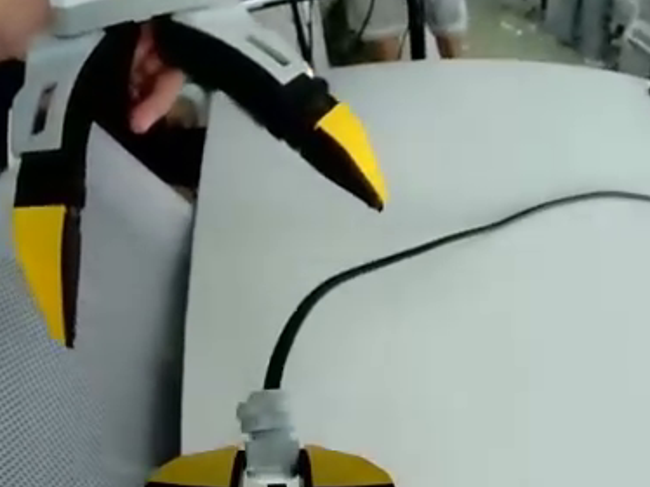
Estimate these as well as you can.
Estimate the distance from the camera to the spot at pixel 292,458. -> 10.2 centimetres.
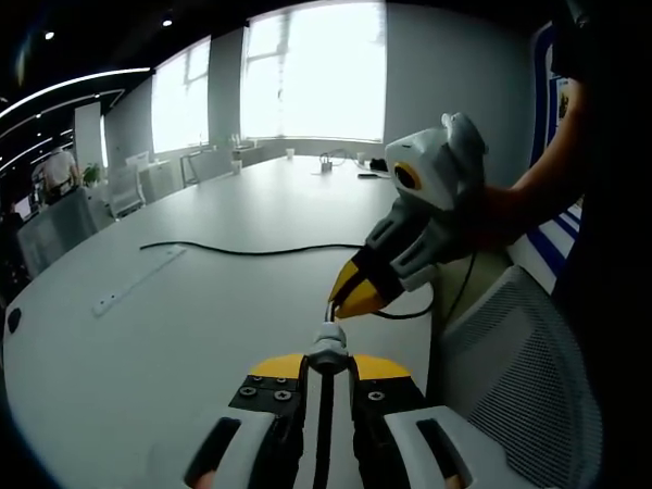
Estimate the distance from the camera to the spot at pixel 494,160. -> 173.0 centimetres.
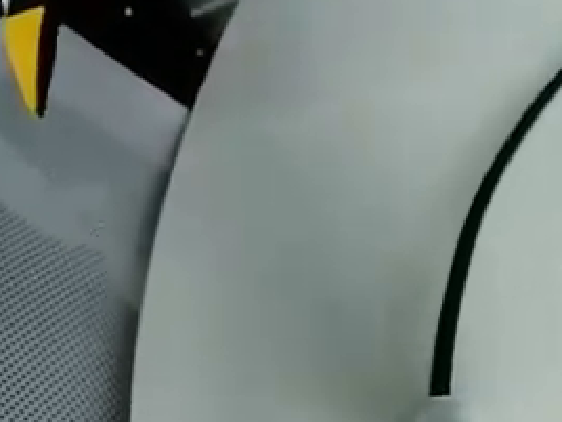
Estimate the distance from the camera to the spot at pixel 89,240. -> 25.1 centimetres.
